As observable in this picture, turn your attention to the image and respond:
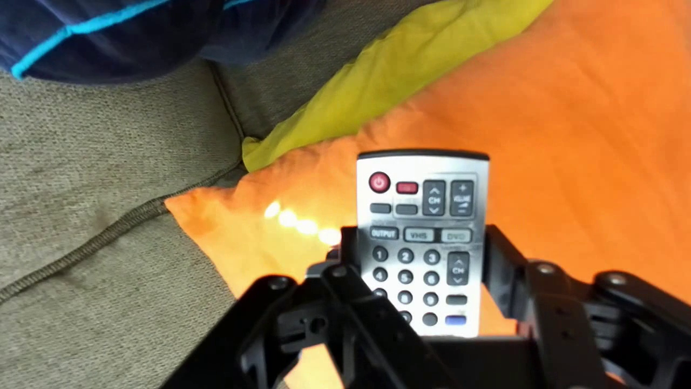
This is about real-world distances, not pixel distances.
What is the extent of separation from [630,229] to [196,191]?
31.6 cm

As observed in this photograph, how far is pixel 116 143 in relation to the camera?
0.336m

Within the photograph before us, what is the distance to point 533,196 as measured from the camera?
234mm

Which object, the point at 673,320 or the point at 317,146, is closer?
the point at 673,320

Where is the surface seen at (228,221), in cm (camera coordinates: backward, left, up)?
(-31.5, 9.5, -1.9)

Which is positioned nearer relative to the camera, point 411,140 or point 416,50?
point 411,140

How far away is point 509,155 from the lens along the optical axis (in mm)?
240

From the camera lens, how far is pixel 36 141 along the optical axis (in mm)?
291

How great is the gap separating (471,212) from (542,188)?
0.340 ft

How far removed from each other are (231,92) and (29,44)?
26.6cm

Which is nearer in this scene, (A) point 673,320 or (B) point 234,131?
(A) point 673,320

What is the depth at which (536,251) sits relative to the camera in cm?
23.5

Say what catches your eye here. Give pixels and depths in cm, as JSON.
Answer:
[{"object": "navy cushion", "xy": [135, 54], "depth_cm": 23.4}]

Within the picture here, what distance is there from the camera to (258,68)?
17.59 inches

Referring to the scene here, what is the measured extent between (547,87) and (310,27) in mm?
260

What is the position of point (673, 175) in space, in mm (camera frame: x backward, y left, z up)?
(-229, -188, 13)

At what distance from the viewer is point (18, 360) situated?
28.4 centimetres

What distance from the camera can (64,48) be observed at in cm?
21.4
